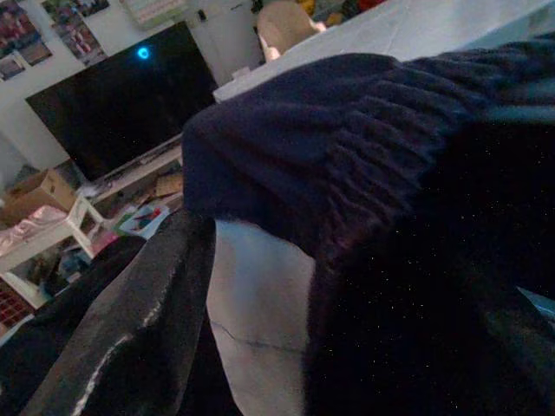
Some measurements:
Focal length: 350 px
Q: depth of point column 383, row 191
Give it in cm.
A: 6cm
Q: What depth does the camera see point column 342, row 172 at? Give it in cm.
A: 7cm
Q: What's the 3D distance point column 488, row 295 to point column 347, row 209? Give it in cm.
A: 3cm
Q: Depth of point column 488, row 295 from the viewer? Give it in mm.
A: 64mm
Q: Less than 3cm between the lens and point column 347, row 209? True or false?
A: false
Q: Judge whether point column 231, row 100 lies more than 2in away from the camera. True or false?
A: true
